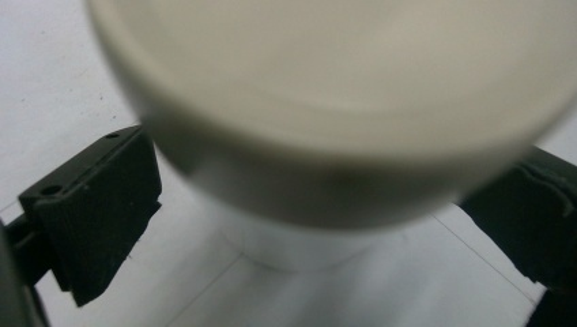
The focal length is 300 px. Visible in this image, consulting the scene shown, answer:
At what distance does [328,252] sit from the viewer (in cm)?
13.7

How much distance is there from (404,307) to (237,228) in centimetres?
8.2

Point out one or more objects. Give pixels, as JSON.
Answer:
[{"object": "lid", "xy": [327, 102]}]

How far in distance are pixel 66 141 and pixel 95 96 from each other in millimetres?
31

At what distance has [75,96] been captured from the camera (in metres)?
0.168

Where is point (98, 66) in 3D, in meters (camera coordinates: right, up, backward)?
(-0.115, 0.059, -0.178)

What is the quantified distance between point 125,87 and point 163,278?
11.0 centimetres

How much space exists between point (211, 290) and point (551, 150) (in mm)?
195

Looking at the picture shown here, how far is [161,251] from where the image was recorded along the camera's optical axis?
0.135 metres

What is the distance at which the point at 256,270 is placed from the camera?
0.435 ft

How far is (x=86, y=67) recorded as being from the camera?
0.177 meters

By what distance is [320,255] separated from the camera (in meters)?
0.136

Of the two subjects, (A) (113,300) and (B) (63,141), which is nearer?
(A) (113,300)

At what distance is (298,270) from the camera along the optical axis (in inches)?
5.24

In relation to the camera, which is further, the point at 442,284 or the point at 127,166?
the point at 442,284

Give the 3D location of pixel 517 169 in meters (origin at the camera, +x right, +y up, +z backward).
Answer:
(0.049, -0.001, -0.062)

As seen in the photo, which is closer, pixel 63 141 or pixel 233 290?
pixel 233 290

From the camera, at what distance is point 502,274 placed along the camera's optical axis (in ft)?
0.442
